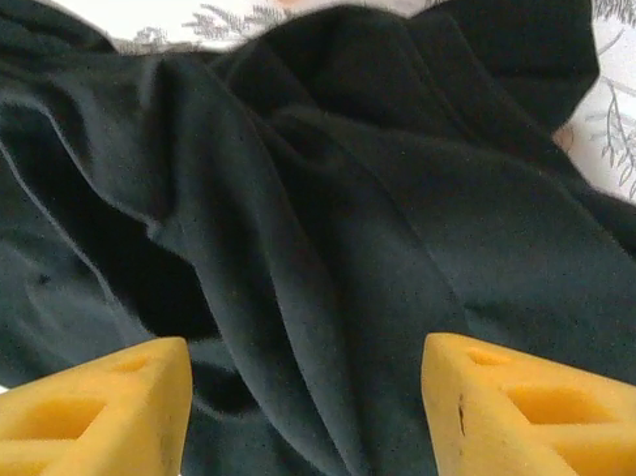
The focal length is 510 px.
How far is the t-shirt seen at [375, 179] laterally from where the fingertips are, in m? right 0.020 m
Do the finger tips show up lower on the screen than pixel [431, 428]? no
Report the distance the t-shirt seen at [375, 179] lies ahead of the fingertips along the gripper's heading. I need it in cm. 5.8 cm
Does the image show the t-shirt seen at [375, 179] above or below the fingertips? above
